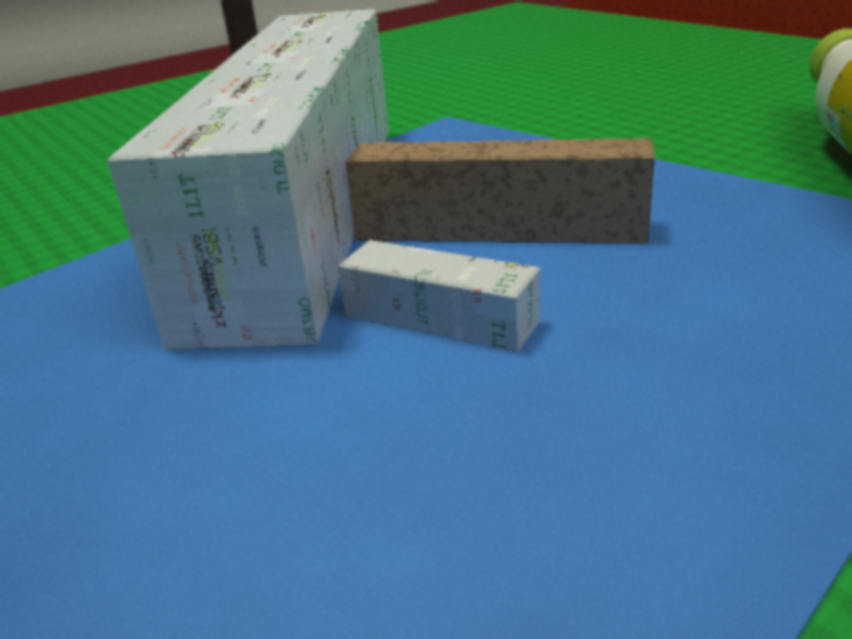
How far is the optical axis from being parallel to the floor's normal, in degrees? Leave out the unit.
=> 59
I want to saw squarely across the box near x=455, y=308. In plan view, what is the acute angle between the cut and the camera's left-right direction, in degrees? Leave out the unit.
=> 60
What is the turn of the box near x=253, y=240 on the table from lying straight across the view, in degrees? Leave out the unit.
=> 86
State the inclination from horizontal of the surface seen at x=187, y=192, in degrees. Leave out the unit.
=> 90
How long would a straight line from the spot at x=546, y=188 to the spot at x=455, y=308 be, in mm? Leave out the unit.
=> 75
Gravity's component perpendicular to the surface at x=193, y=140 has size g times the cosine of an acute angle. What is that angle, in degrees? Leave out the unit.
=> 0
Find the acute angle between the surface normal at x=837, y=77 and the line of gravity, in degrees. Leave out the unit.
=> 68
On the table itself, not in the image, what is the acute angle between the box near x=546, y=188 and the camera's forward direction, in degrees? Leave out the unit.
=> 77
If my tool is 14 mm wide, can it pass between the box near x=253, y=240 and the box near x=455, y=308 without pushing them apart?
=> no
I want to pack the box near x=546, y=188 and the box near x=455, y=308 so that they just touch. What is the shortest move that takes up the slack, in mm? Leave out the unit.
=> 40
